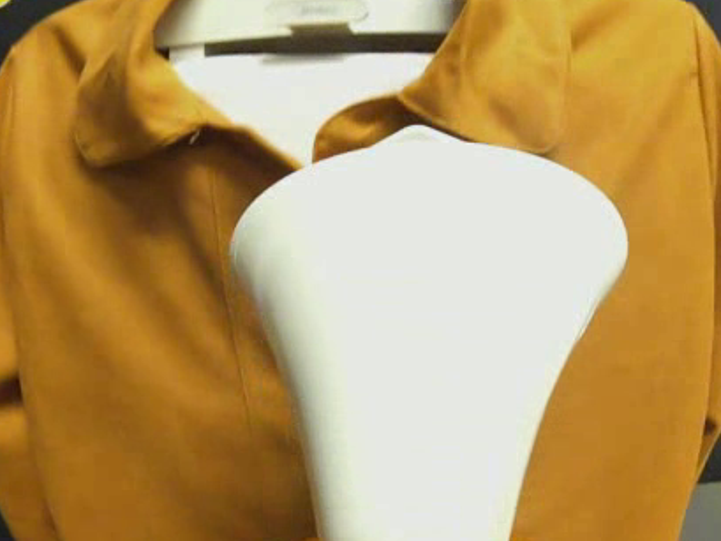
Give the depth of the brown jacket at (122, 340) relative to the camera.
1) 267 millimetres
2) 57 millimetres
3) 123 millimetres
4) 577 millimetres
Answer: 1
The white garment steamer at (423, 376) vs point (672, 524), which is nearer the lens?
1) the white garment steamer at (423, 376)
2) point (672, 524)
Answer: 1
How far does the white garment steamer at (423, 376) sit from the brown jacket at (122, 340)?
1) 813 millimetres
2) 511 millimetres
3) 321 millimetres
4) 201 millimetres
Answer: 4
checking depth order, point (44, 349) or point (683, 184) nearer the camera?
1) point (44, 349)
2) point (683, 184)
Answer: 2
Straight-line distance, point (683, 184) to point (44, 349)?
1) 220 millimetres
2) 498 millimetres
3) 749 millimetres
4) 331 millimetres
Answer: 4
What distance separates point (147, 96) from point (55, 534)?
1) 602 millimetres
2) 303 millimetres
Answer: 2
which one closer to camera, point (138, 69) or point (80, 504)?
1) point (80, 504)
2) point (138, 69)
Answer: 2
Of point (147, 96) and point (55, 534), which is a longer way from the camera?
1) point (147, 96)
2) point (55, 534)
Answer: 2
